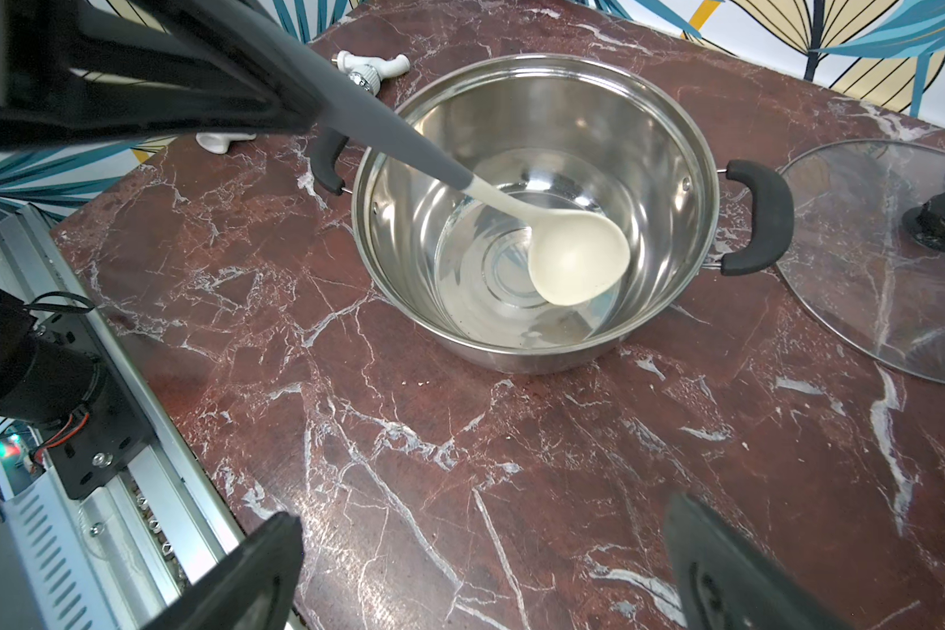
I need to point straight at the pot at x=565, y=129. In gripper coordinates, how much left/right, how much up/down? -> 7 cm right / 6 cm up
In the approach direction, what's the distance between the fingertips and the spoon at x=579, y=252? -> roughly 22 cm
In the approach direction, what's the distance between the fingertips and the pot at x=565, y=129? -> roughly 32 cm
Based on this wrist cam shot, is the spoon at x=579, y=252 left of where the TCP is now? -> no
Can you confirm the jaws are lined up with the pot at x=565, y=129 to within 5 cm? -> no
